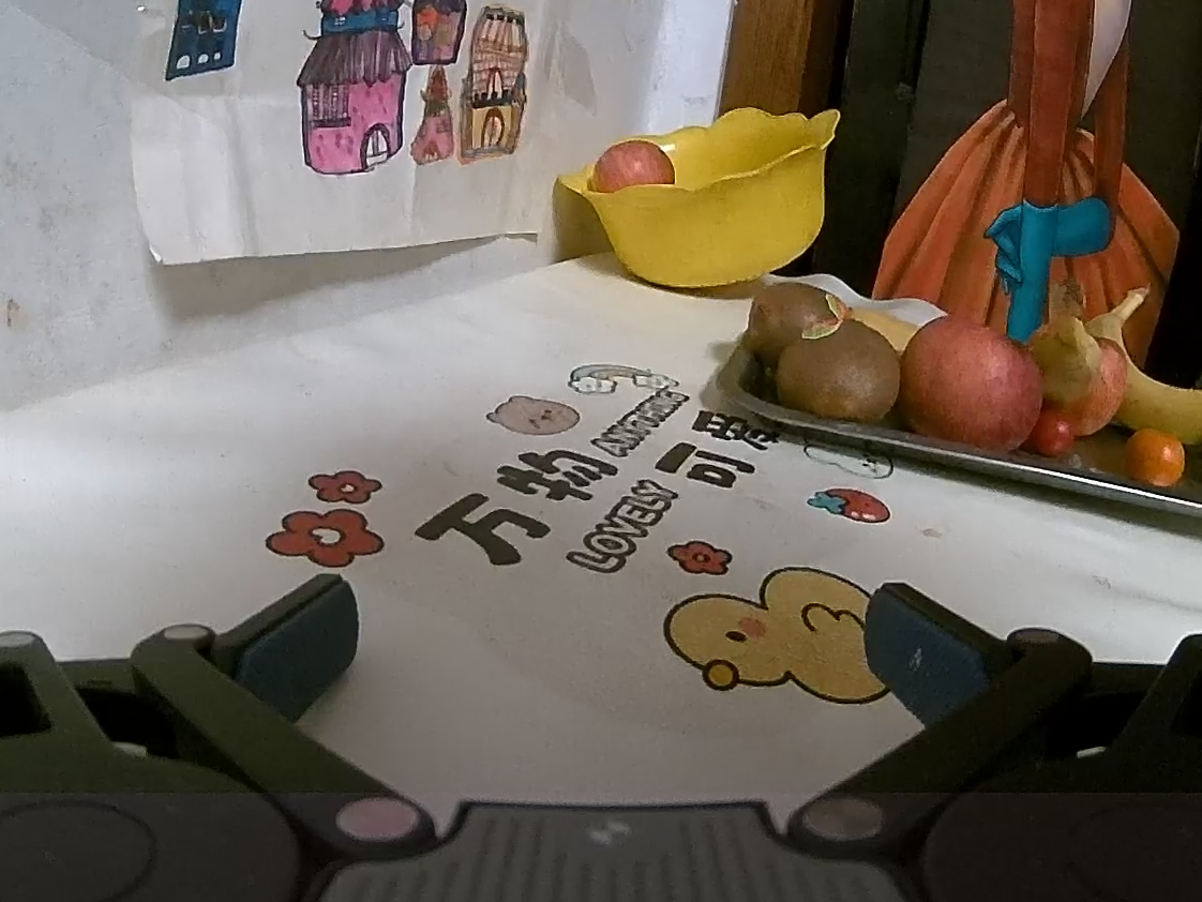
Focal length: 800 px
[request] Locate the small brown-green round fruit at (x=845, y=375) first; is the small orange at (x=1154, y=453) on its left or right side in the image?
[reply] right
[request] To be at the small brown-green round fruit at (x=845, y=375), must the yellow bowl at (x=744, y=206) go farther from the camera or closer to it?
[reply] closer
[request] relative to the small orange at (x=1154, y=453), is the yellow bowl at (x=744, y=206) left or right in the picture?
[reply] left
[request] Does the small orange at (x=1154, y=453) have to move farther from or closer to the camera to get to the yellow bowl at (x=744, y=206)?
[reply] farther
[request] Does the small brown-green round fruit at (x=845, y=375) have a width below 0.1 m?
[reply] Yes.
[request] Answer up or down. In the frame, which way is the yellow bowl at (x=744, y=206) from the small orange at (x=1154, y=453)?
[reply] up
